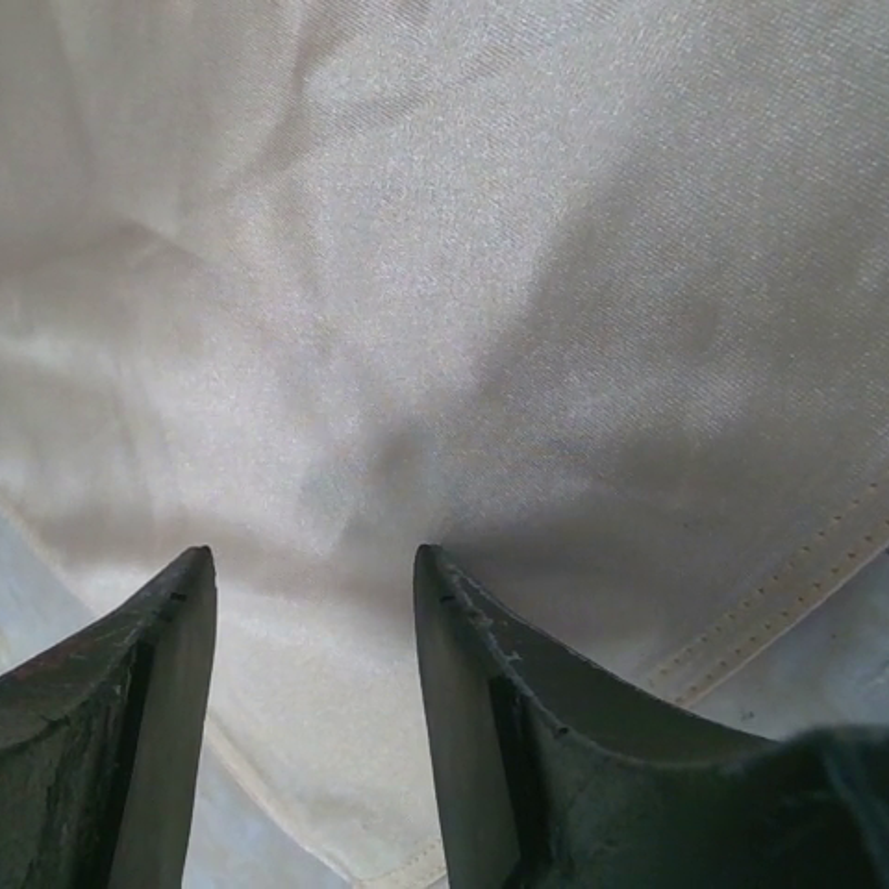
> How far ahead along the tool axis is the cloth located at 589,291 from the TCP?
It's 0.012 m.
> Is the cloth located at 589,291 located on the left relative to the gripper in this image?
No.
